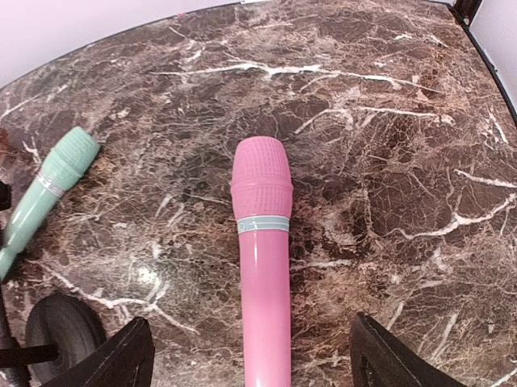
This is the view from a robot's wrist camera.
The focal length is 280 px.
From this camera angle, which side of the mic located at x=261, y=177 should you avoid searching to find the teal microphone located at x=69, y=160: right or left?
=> right
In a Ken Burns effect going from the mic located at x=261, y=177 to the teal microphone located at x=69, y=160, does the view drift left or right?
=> left
